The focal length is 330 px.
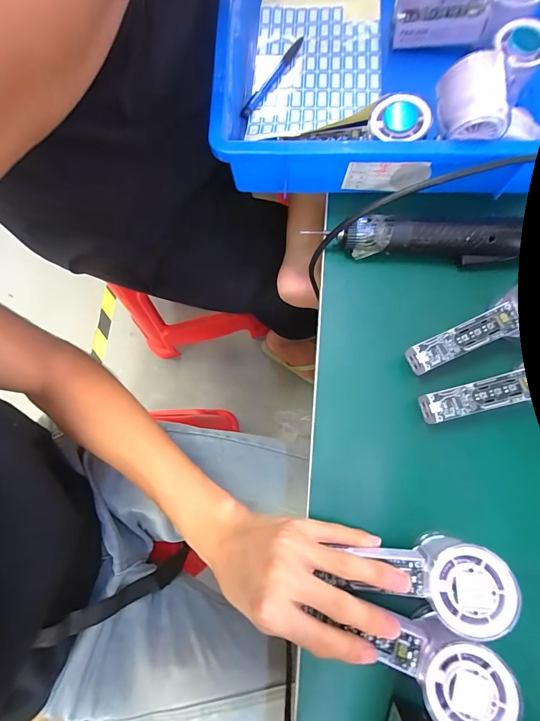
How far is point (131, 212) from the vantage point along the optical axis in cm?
43.3

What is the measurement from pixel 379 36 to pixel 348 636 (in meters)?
0.630

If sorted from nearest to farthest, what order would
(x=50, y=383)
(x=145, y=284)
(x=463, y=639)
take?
1. (x=463, y=639)
2. (x=50, y=383)
3. (x=145, y=284)

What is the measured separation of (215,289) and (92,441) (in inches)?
12.95

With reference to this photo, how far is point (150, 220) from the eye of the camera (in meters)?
0.455

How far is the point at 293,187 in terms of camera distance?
0.358 metres

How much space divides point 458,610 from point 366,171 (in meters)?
0.378

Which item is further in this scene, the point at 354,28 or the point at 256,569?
the point at 354,28

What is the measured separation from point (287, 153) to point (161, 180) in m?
0.190

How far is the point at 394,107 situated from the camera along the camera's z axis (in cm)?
32.2

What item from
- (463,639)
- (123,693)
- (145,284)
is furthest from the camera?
(145,284)

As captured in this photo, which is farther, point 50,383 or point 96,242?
point 96,242

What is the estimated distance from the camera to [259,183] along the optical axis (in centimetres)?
35.0

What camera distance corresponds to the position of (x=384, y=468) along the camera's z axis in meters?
0.319

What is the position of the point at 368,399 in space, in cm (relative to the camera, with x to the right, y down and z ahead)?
(10.0, 3.9, 33.9)

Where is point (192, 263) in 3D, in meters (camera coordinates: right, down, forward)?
(-0.124, -0.155, 0.534)

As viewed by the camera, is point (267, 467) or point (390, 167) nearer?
point (390, 167)

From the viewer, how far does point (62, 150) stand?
1.088ft

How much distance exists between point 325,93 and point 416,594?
20.47 inches

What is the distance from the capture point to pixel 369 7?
0.430m

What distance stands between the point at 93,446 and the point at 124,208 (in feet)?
0.961

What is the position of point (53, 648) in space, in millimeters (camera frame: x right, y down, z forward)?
(-221, 293, 341)

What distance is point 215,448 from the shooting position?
1.520 ft
